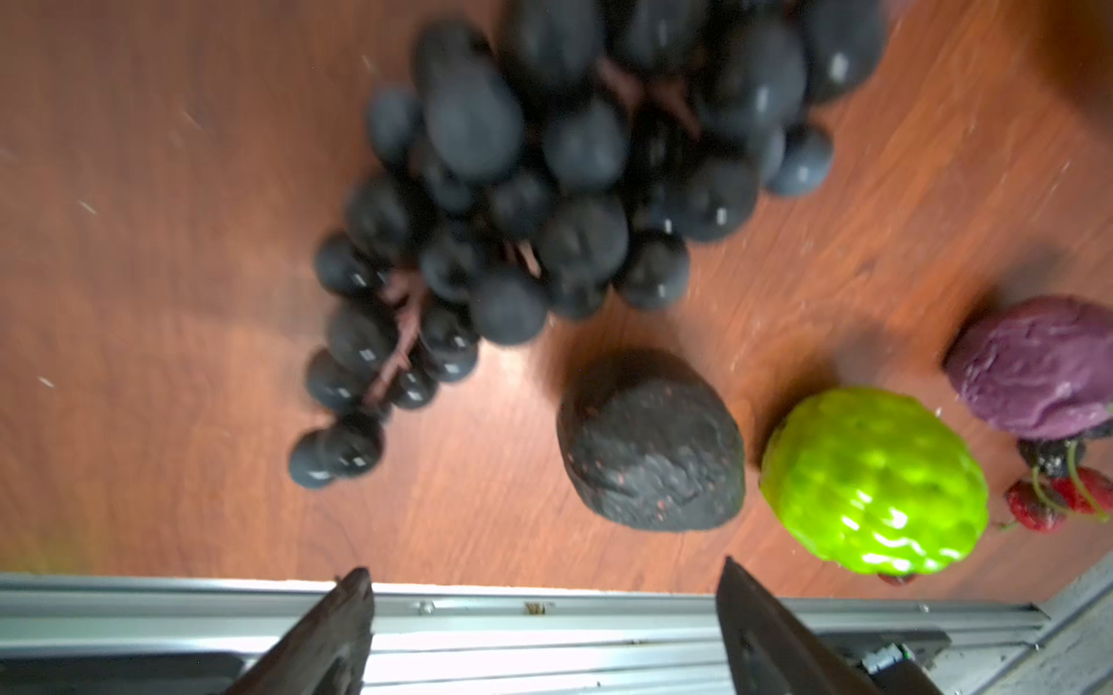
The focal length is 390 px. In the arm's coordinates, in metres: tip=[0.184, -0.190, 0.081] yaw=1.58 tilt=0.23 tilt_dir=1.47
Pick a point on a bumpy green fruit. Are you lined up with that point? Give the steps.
Bumpy green fruit: pixel (875, 488)
Spot straight below the gripper: (502, 401)
Offset right in the picture ~ 0.135 m
Offset up in the picture ~ -0.021 m
Picture right, in the arm's axes = (cos(yaw), sin(yaw)) = (cos(1.58), sin(1.58)) = (-0.009, 1.000)
Picture up, in the arm's axes = (-sin(yaw), cos(yaw)) = (-1.000, -0.009)
Move = offset right * picture right + offset up * picture up = 0.135 * (-0.009, 1.000) + (-0.021) * (-1.000, -0.009) = (0.020, 0.135) m
New position = tip + move = (0.184, -0.190) + (0.020, 0.135) = (0.204, -0.055) m
Distance to move = sqrt(0.020**2 + 0.135**2) = 0.136 m
Lined up (within 0.02 m)? 0.136 >= 0.02, so no
